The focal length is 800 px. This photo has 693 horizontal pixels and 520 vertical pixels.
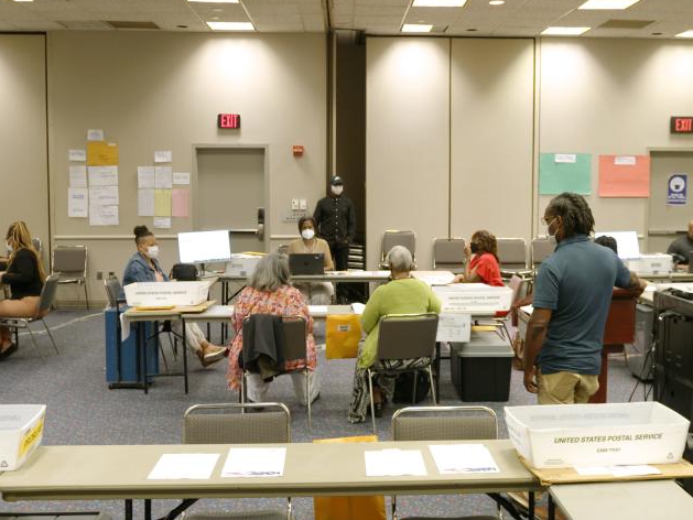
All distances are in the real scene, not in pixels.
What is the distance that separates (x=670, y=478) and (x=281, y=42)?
893 centimetres

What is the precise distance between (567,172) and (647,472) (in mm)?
8485

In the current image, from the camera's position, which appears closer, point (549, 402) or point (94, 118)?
point (549, 402)

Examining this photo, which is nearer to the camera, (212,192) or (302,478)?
(302,478)

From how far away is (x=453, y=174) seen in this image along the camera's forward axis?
1063cm

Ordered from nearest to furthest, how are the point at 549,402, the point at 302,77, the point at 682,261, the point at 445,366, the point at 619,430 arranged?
the point at 619,430
the point at 549,402
the point at 445,366
the point at 682,261
the point at 302,77

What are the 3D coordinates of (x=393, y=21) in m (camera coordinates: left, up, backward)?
(-0.57, 2.87, -9.62)

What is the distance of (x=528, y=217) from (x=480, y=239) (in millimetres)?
3906

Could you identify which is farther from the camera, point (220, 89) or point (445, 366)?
point (220, 89)

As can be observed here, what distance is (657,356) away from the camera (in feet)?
15.8

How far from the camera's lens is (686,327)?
4.36m

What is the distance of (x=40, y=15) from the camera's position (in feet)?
31.6

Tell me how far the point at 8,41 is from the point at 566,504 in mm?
10328

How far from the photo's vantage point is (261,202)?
10929 millimetres

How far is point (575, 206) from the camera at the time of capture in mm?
3667

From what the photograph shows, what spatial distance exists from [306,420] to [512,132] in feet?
20.1

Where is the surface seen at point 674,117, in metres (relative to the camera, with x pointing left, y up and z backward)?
(-4.44, 1.93, -10.59)

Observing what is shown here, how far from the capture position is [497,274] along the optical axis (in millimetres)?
6882

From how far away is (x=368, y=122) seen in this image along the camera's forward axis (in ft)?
34.5

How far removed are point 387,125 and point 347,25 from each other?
1.38 metres

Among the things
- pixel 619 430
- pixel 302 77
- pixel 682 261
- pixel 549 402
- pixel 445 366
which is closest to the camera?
pixel 619 430

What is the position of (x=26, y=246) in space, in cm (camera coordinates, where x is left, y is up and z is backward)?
(305, 13, -792)

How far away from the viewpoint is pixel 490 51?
34.3 feet
